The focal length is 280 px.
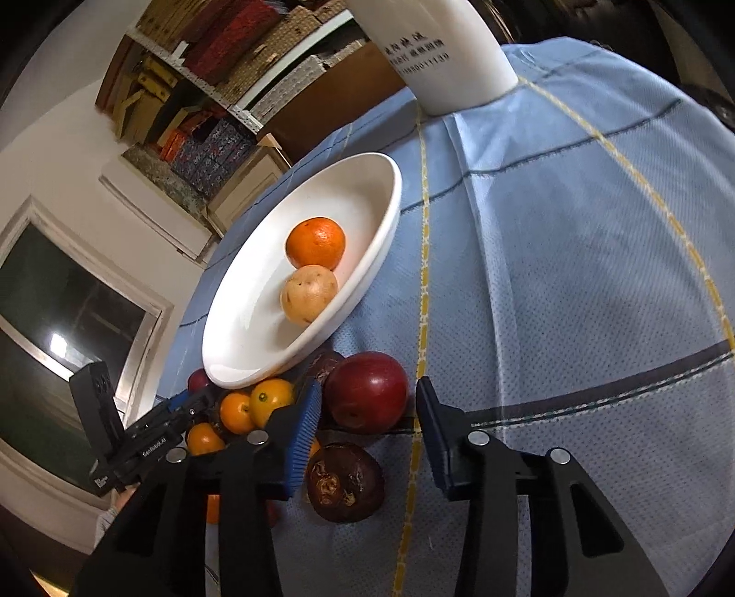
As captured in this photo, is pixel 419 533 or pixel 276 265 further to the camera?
pixel 276 265

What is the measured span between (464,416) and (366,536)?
0.268 feet

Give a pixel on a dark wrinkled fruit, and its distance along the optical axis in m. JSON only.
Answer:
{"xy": [346, 481], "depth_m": 0.108}

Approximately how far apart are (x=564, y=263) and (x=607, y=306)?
3.3cm

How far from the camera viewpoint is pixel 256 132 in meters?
1.04

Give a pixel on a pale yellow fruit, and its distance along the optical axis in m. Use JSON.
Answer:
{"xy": [309, 294], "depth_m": 0.176}

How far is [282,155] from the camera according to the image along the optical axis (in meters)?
1.06

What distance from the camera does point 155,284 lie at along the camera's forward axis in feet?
3.77

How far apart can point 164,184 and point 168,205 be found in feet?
0.48

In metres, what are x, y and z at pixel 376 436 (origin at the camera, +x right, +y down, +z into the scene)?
(0.004, 0.063, 0.135)

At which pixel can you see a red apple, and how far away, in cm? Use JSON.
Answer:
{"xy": [366, 391], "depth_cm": 11.4}

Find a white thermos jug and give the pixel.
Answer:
(437, 51)

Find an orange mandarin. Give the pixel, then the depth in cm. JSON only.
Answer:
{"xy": [316, 242], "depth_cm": 19.7}

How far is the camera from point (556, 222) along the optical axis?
0.13m

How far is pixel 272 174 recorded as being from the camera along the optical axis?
113.6cm

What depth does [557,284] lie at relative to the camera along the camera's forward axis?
0.367ft

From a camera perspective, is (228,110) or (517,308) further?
(228,110)

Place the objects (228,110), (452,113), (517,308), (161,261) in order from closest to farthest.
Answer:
(517,308)
(452,113)
(228,110)
(161,261)

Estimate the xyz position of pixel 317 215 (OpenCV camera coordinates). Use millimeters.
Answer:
(-59, -111, 307)

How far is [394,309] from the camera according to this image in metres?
0.17

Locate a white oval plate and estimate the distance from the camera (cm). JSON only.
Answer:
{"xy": [257, 294], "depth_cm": 30.5}

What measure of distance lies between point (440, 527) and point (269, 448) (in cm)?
7.9

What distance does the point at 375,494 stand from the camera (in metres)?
0.11
